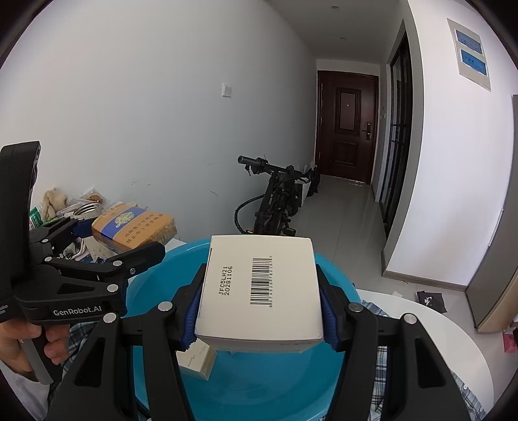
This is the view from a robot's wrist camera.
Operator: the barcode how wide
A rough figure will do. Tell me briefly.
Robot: 1 centimetre wide.
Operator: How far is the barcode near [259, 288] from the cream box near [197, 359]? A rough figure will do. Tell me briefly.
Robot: 20 centimetres or so.
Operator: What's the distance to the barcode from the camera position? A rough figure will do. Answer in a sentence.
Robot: That's 9 centimetres.
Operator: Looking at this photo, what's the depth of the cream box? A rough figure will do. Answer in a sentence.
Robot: The camera is 20 centimetres from the cream box.
